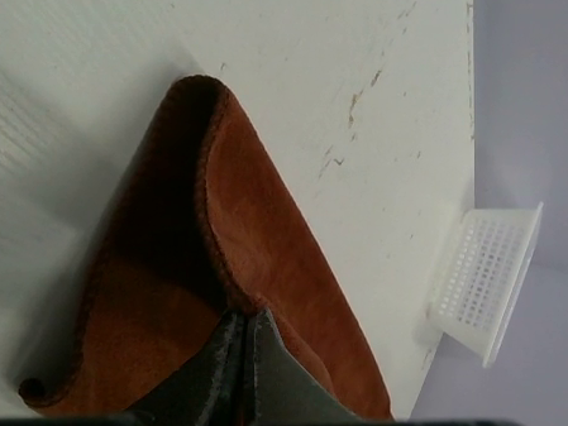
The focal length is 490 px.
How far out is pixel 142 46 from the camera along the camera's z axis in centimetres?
17.1

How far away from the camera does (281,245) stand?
0.278m

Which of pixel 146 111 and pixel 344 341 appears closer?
pixel 146 111

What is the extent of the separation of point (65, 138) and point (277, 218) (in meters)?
0.130

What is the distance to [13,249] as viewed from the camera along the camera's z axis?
5.87 inches

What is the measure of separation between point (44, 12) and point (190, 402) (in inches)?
4.67

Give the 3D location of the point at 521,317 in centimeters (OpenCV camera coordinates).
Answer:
(49.6, 21.9, 102.1)

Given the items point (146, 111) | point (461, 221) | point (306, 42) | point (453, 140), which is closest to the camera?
point (146, 111)

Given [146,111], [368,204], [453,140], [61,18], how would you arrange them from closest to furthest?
[61,18] → [146,111] → [368,204] → [453,140]

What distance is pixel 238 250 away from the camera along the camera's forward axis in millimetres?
234

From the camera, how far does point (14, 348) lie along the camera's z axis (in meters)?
0.159

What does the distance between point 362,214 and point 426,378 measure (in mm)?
750

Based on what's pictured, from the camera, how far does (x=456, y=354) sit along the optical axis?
102.7cm

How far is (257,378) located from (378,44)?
0.973 ft

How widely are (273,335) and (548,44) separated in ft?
1.847

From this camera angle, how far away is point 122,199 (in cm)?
18.0

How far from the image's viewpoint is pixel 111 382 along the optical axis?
19.2cm

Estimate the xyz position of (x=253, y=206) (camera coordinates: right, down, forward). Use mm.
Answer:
(-15, -3, 242)

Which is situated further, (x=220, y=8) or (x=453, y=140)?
(x=453, y=140)

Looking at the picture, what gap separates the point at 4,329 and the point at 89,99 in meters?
0.078

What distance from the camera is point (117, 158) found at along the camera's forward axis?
174 mm

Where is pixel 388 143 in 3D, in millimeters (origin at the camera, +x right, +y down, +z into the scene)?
(86, -57, 409)

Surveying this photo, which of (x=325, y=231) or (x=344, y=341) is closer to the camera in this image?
(x=325, y=231)
